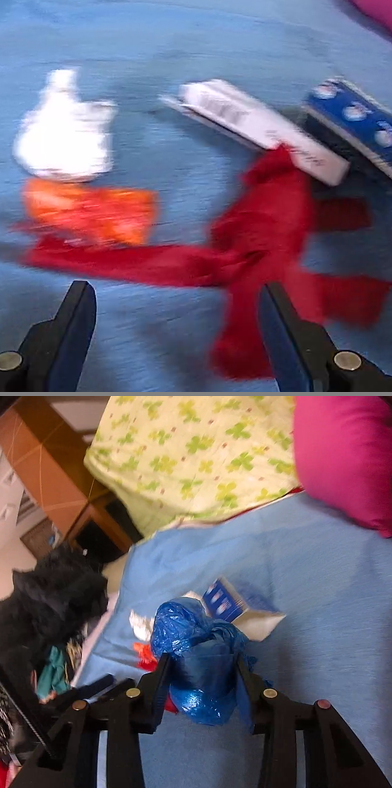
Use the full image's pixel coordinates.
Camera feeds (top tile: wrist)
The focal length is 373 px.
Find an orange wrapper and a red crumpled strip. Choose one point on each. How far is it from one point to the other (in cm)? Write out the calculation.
Orange wrapper: at (96, 212), depth: about 18.3 cm
Red crumpled strip: at (253, 245), depth: about 16.4 cm
Gap across the image: about 7.5 cm
Depth gap = 18.3 - 16.4 = 1.9 cm
Total distance = sqrt(gap across the image^2 + depth gap^2) = sqrt(7.5^2 + 1.9^2) = 7.7 cm
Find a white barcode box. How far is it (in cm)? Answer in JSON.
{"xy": [253, 126], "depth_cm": 21.2}
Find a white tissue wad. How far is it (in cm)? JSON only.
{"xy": [66, 136], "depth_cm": 18.6}
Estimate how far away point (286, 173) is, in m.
0.19
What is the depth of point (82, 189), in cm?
19.2
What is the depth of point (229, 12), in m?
0.40
